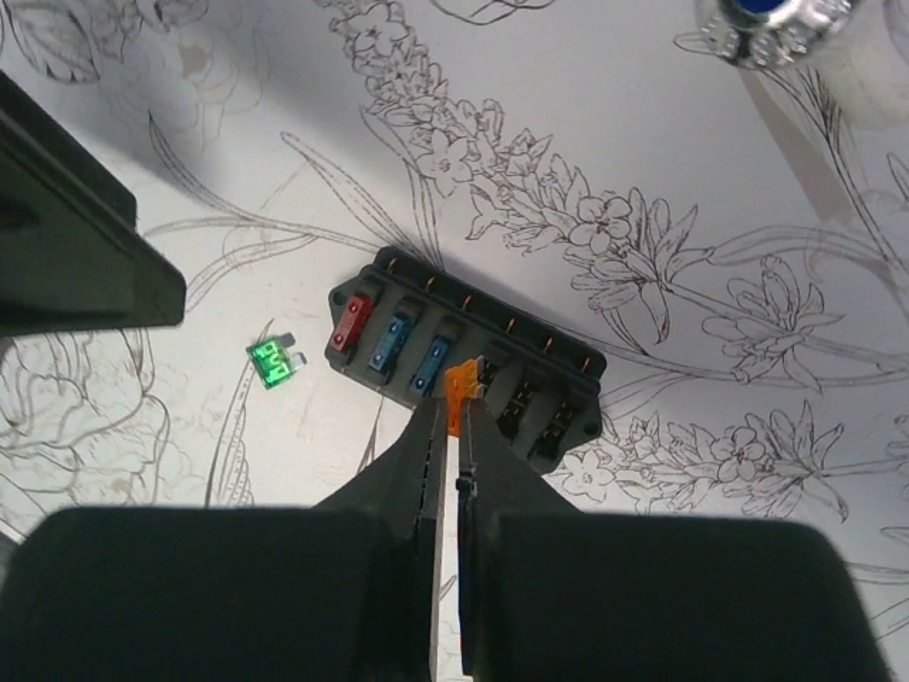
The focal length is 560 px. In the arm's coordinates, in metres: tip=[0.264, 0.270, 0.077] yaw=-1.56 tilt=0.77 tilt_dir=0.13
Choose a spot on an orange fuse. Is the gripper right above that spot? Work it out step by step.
Orange fuse: pixel (458, 382)
Spot straight below the gripper: (465, 369)
Error right in the picture: about 0.006 m
Error up in the picture: about 0.008 m (measured in the arm's xy plane; from this camera angle, the point appears below the landing spot)
Picture right, in the arm's axes = (cos(yaw), sin(yaw)) = (cos(-1.56), sin(-1.56)) = (0.011, -1.000)
Picture up, in the arm's axes = (-sin(yaw), cos(yaw)) = (1.000, 0.011)
Move = error right * picture right + error up * picture up = 0.006 * (0.011, -1.000) + 0.008 * (1.000, 0.011) = (0.008, -0.006) m
Goal = tip + move = (0.264, 0.270) + (0.008, -0.006) = (0.272, 0.264) m
Length of the move = sqrt(0.008^2 + (-0.006)^2) = 0.010 m
Lined up (within 0.02 m)? 0.010 < 0.02, so yes
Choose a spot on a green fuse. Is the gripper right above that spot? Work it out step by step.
Green fuse: pixel (274, 364)
Spot straight below the gripper: (465, 369)
Error right in the picture: about -0.077 m
Error up in the picture: about 0.001 m
Picture right, in the arm's axes = (cos(yaw), sin(yaw)) = (cos(-1.56), sin(-1.56)) = (0.011, -1.000)
Picture up, in the arm's axes = (-sin(yaw), cos(yaw)) = (1.000, 0.011)
Move = error right * picture right + error up * picture up = -0.077 * (0.011, -1.000) + 0.001 * (1.000, 0.011) = (0.000, 0.077) m
Goal = tip + move = (0.264, 0.270) + (0.000, 0.077) = (0.264, 0.347) m
Length of the move = sqrt(0.000^2 + 0.077^2) = 0.077 m
Lined up (within 0.02 m)? 0.077 >= 0.02, so no
